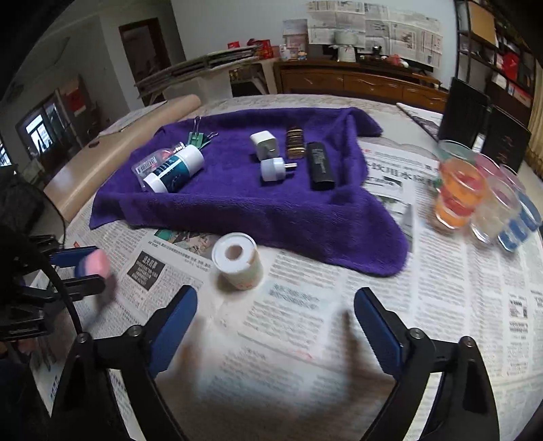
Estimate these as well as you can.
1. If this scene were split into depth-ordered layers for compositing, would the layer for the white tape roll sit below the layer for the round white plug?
no
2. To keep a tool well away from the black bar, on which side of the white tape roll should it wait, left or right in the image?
left
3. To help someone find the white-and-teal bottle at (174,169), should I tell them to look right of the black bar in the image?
no
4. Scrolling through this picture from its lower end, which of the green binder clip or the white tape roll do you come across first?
the white tape roll
